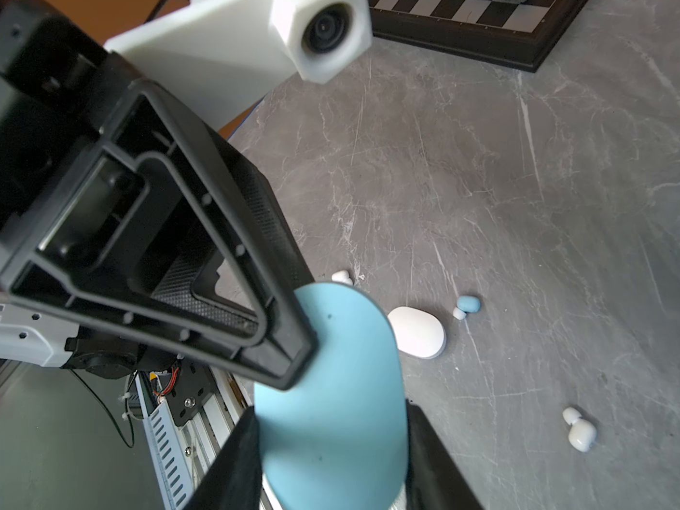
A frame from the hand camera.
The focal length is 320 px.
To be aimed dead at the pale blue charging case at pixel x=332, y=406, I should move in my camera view up.
